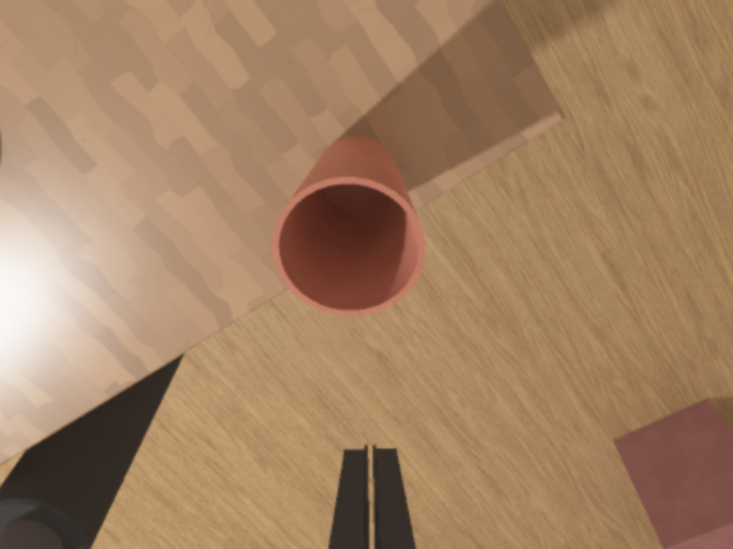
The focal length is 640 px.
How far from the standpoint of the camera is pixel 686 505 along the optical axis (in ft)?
4.279

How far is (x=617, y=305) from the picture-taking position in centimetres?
137.0

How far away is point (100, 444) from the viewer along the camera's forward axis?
56.2cm

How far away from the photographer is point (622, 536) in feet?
5.546

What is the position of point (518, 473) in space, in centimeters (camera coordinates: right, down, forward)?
(37.9, 49.8, 159.7)

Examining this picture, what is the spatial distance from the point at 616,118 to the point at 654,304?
1.393 feet

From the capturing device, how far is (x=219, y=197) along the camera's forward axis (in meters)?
0.391

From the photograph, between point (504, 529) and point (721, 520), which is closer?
point (721, 520)

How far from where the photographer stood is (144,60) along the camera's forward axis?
35.4 centimetres

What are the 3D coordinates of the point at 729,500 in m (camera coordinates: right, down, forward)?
(0.712, 0.445, 1.261)

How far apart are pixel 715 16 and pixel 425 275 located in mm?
696

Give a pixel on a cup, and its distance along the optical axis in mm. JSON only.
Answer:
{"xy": [350, 232], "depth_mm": 368}

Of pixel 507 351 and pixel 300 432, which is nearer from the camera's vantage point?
pixel 507 351

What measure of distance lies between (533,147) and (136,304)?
955 millimetres

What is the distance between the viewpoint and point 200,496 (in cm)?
165.8

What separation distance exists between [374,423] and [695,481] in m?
0.697

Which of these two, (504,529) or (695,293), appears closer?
(695,293)

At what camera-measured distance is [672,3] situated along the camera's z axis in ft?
3.597
